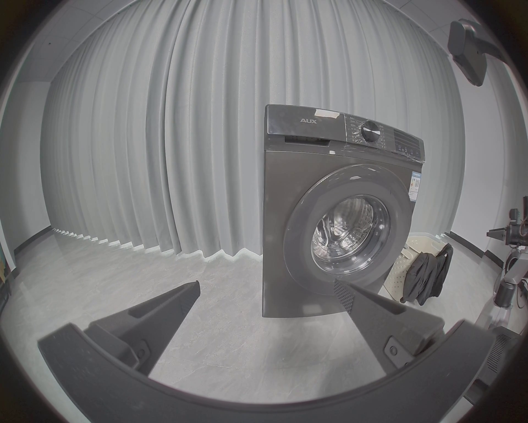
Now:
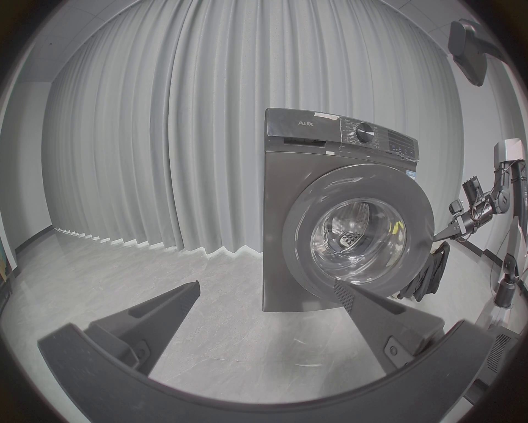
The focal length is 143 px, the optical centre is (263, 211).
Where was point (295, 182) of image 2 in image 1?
[297, 183]
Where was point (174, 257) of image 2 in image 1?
[171, 259]
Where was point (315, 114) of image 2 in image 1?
[317, 111]
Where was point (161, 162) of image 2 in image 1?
[157, 162]
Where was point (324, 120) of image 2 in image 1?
[326, 118]
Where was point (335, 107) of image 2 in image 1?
[336, 105]
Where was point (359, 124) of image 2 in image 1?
[364, 123]
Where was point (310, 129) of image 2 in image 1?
[312, 127]
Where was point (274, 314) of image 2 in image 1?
[274, 320]
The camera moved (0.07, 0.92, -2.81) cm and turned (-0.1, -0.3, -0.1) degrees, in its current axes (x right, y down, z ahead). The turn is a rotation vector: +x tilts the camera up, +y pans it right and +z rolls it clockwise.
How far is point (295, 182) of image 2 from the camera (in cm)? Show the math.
In image 1: (297, 183)
Lens distortion: small
With the camera's turn undone = (297, 183) rotated by (0.1, 0.3, 0.1) degrees = (298, 183)
Shift in x = 298 - 295 = 3 px, too small to triangulate
Estimated depth ≈ 40.8 cm
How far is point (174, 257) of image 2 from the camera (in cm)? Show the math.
In image 1: (171, 259)
Lens distortion: too large to triangulate
Estimated depth ≈ 100.0 cm
